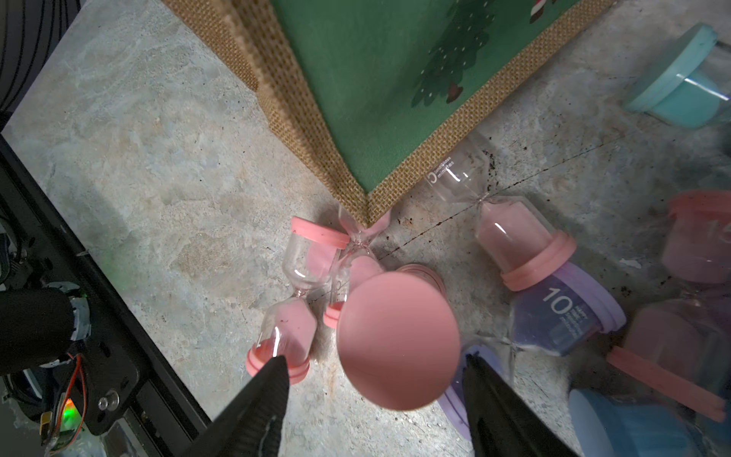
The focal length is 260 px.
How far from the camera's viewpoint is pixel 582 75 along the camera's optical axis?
184 mm

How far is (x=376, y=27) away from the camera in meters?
0.093

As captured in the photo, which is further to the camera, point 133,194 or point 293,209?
point 133,194

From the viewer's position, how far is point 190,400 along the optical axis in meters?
0.223

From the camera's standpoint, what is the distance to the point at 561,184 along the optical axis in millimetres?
179

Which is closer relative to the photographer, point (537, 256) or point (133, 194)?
point (537, 256)

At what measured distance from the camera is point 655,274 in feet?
0.533

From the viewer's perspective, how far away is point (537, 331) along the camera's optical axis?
14.6 centimetres

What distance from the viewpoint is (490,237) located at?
0.159 m

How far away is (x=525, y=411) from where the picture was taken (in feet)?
0.219

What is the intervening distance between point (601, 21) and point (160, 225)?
0.406 meters

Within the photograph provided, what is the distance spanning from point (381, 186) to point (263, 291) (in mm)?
140

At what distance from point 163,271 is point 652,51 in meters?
0.429

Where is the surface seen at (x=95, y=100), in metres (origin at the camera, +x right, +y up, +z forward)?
(-0.317, 0.133, 0.293)

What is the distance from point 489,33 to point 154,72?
33.5cm

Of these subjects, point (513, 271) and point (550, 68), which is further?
point (550, 68)

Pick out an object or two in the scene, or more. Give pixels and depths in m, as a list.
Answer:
- upright pink hourglass [397,340]: 0.089 m

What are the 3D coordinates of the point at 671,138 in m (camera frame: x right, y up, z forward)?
(0.198, 0.054, 0.169)
